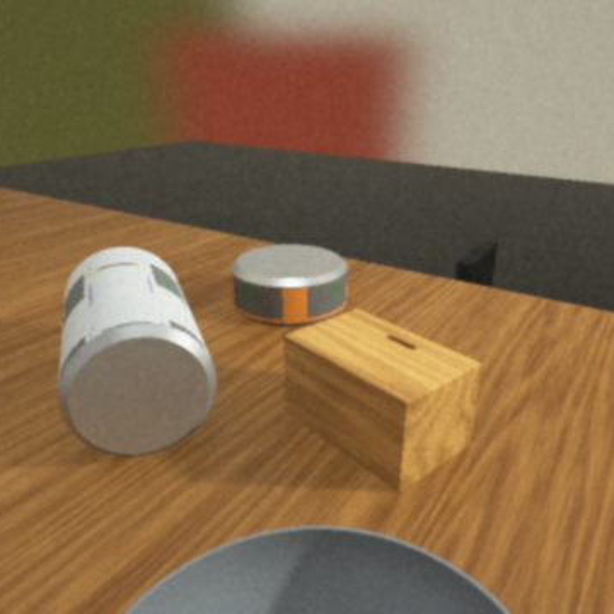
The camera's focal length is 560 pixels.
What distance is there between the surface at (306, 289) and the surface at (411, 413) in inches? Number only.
6.5
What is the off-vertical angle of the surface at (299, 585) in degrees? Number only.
29
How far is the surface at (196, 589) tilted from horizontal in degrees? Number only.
74
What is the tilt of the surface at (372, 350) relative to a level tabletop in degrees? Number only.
0
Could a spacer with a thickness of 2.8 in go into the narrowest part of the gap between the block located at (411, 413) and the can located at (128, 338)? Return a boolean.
False
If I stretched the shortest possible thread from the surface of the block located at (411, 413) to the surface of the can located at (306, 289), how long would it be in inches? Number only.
2.9
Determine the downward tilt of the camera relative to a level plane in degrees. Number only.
23
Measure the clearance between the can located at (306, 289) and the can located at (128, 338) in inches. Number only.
1.8
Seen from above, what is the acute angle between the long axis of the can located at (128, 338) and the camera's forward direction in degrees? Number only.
20
